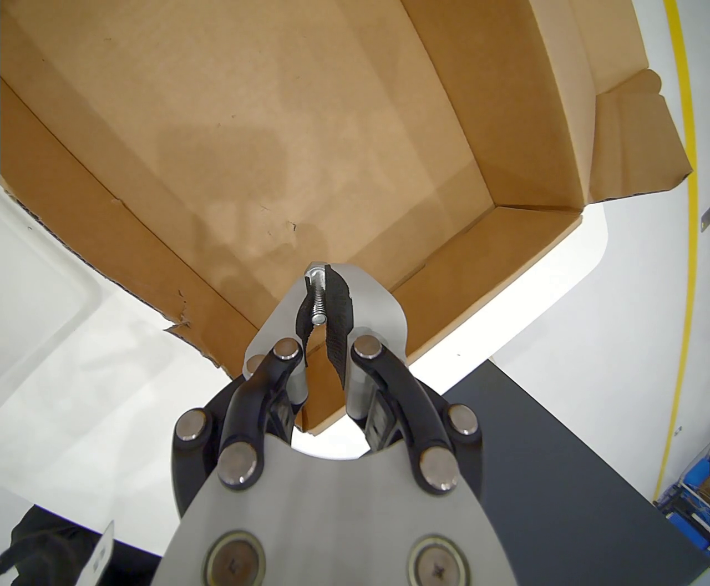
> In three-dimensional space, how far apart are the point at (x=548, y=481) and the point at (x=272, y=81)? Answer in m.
0.906 metres.
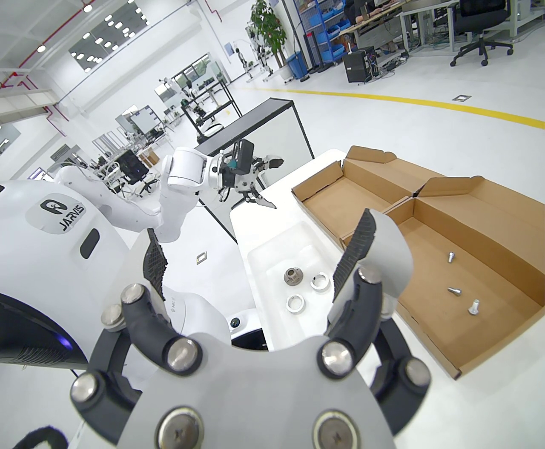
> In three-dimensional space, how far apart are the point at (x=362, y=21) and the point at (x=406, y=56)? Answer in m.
0.921 metres.
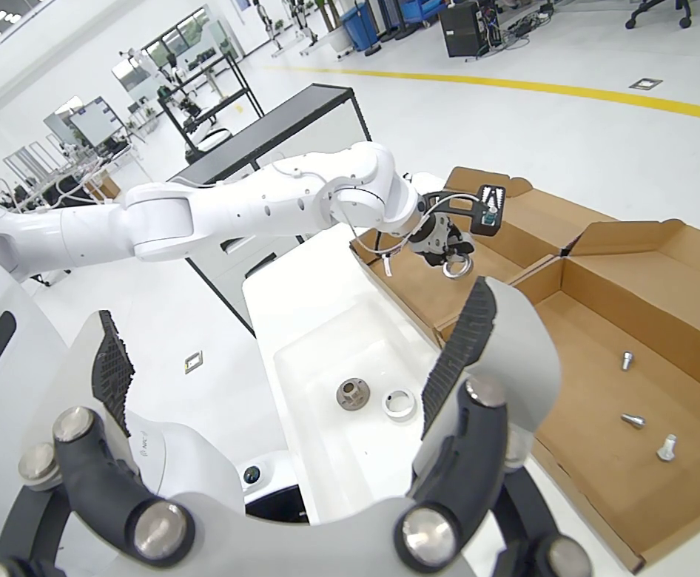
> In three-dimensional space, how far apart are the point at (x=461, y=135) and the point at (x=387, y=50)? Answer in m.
3.209 metres.
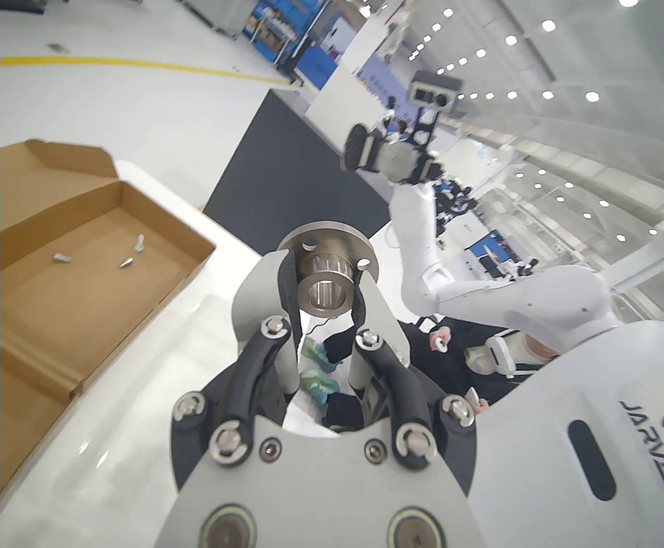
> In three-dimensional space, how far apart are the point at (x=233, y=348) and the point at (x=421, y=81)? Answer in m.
0.527 metres.
